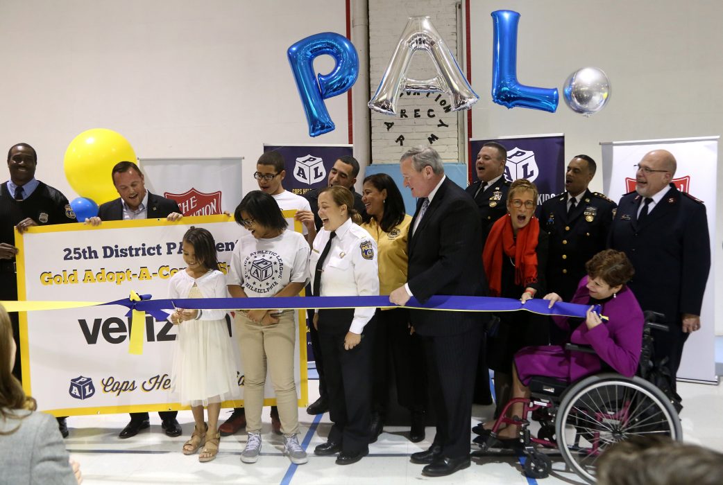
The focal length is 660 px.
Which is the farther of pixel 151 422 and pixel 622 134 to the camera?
pixel 622 134

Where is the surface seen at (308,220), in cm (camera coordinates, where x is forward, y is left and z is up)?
(436, 35, 14)

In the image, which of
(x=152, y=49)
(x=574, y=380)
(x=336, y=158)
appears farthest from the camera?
(x=152, y=49)

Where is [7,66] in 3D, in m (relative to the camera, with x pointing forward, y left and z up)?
(8.05, 4.30, 2.15)

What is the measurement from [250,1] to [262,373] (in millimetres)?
5283

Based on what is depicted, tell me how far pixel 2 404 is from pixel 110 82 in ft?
23.5

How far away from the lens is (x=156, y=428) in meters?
4.66

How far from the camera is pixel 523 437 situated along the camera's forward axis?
3725 millimetres

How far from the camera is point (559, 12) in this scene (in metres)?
7.39

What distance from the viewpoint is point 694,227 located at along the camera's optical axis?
4.07m

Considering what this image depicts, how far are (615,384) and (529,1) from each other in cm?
526

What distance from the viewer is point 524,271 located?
4129 millimetres

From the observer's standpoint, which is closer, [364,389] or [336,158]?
[364,389]

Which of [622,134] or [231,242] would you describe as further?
[622,134]

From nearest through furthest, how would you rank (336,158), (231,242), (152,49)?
(231,242), (336,158), (152,49)

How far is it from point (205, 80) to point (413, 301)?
17.1 ft

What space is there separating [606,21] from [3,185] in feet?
20.2

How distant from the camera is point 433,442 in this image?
4.11 metres

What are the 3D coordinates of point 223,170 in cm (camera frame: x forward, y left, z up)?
(647, 135, 70)

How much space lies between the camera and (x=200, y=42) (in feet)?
25.8

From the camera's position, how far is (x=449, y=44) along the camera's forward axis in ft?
24.8

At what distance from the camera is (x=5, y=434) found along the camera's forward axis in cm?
153

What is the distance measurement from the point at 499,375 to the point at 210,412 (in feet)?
6.14
